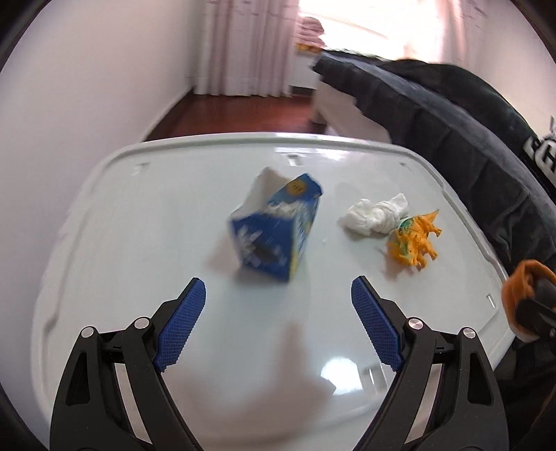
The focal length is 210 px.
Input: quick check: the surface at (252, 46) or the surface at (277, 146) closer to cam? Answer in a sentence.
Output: The surface at (277, 146) is the nearer one.
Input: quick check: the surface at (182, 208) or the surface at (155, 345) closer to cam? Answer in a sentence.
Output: The surface at (155, 345) is the nearer one.
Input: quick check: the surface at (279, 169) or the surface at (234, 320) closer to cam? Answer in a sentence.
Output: The surface at (234, 320) is the nearer one.
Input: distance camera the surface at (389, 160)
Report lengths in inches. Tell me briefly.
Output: 14.1 in from the camera.
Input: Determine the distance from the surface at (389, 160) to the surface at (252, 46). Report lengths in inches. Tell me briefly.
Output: Just about 64.3 in.
